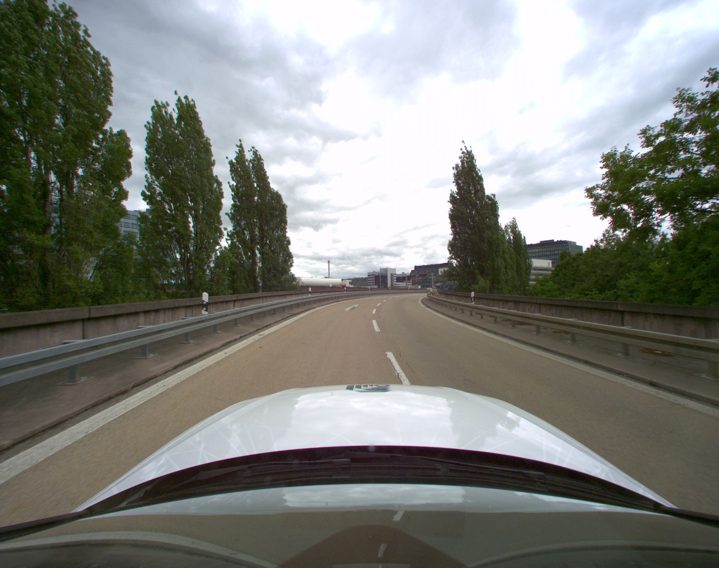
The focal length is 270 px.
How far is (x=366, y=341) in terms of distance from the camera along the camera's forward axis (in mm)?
7348

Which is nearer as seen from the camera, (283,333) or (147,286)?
(283,333)

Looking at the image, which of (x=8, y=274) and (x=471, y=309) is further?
(x=8, y=274)

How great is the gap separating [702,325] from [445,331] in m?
5.65

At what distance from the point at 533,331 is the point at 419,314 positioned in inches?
259

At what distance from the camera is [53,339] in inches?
179

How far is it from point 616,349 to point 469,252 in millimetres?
20332

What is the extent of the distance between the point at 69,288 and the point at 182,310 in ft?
36.9

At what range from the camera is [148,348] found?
19.6ft

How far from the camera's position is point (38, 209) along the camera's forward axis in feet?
41.0

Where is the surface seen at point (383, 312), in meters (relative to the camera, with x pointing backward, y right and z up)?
(-16.07, 1.14, -1.75)

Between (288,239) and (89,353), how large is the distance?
3029 centimetres

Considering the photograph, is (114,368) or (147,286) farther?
(147,286)

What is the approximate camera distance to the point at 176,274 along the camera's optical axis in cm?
2087

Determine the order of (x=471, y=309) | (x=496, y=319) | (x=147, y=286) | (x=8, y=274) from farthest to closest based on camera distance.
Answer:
(x=147, y=286) → (x=8, y=274) → (x=471, y=309) → (x=496, y=319)

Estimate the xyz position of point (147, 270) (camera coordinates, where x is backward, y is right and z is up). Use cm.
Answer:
(-2086, -1681, 91)

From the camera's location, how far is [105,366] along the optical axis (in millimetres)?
4709

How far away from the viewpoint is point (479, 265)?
28.0 metres

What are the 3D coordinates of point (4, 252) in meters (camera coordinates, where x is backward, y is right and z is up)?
(-12.17, -16.30, 1.34)

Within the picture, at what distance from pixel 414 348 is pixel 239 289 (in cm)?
2516

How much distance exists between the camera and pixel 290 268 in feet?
103

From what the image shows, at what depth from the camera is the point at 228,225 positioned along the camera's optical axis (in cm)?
2859

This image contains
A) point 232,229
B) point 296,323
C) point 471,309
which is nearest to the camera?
point 296,323
